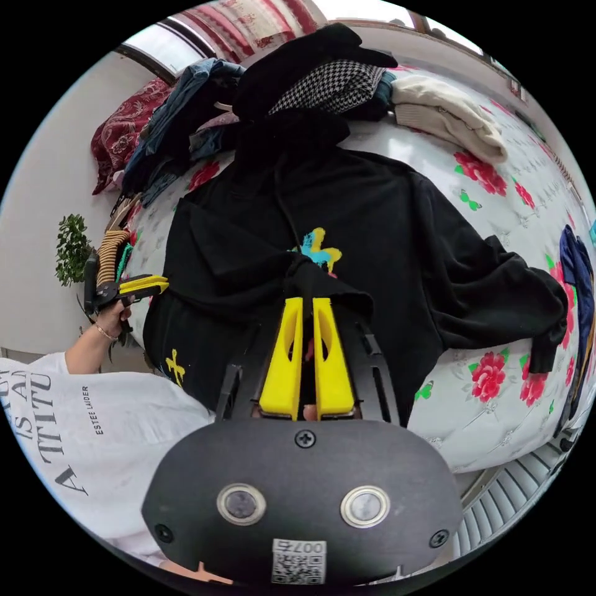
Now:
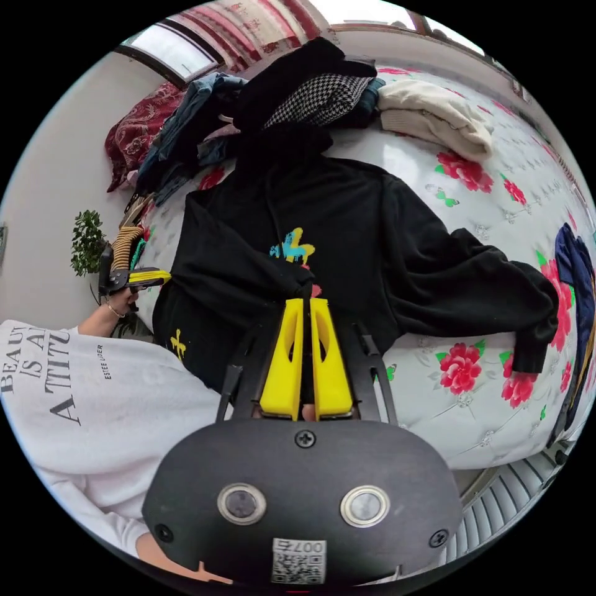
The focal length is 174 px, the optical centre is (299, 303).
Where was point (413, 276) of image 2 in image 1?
[453, 287]
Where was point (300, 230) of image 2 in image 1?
[321, 231]
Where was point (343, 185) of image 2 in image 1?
[365, 180]
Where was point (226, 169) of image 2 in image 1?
[222, 162]
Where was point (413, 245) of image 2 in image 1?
[450, 252]
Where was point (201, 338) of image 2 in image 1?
[203, 360]
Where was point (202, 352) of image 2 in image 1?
[205, 376]
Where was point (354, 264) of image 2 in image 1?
[390, 273]
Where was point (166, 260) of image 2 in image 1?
[155, 266]
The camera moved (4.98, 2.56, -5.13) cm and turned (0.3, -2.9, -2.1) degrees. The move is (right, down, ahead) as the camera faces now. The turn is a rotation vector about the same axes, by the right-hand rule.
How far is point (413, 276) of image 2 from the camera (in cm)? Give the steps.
Match in image 1: (453, 287)
Lens distortion: too large to triangulate
Depth ~ 21.8 cm
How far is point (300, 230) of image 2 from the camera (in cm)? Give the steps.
Match in image 1: (321, 231)
Lens distortion: small
With the camera's turn undone = (321, 231) rotated by (-0.3, 2.9, 2.1) degrees = (333, 233)
Shift in x = 333 - 300 = 33 px
Pixels from centre = 333 - 299 = 34 px
Depth = (focal length * move right - pixels from centre * move ahead) / shift = (174 * 4.98 - 34 * (-5.13)) / 33 = (866.52 - (-174.42)) / 33 = 1040.94 / 33 = 31.5 cm
